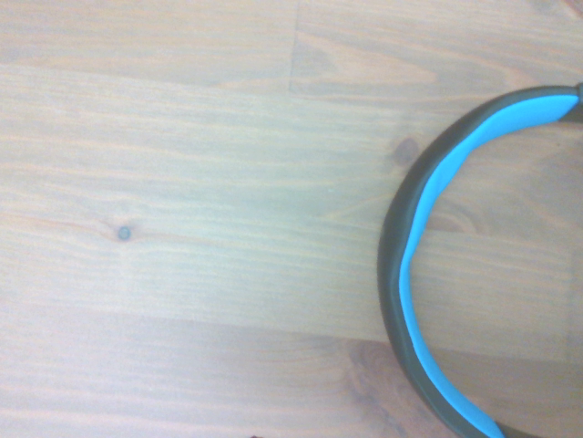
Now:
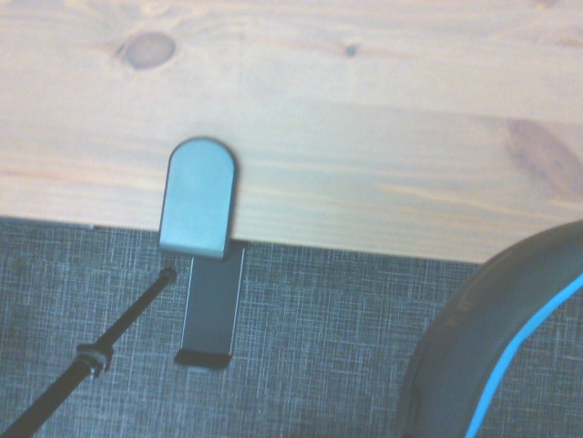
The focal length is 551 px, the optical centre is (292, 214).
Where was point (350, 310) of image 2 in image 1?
hidden
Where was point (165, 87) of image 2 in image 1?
out of view
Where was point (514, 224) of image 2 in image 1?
out of view
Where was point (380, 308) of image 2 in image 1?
hidden
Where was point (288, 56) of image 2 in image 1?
[30, 238]
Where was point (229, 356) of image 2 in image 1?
out of view
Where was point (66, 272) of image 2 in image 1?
out of view
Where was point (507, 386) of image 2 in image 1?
out of view
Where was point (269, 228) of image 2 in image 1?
out of view
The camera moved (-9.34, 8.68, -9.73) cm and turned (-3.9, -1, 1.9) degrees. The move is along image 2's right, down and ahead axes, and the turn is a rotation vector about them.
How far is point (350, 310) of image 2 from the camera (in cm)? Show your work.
In image 1: hidden, so can't triangulate
Depth ≈ 106.3 cm
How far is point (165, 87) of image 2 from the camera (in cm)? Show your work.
In image 1: out of view, so can't triangulate
Depth ≈ 31.3 cm
